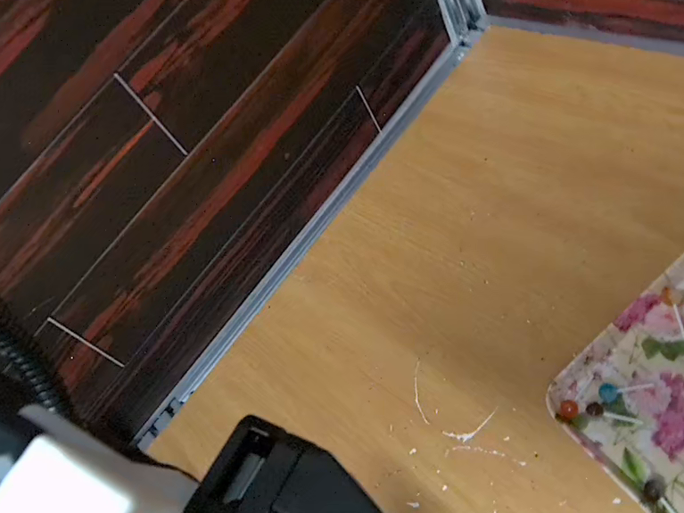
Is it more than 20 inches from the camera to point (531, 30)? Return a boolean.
true
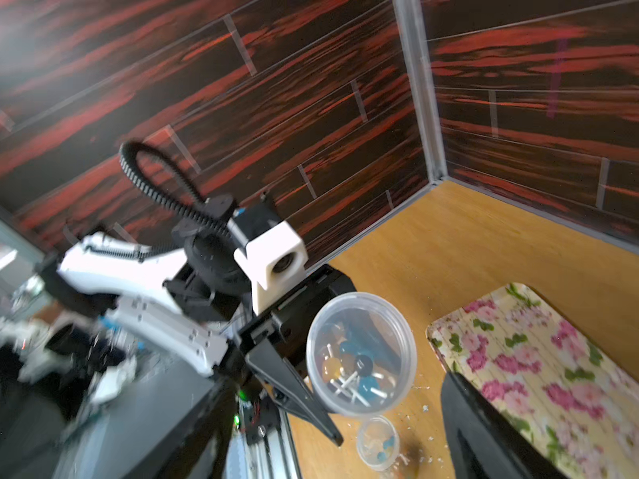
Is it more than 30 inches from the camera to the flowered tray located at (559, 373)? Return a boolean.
false
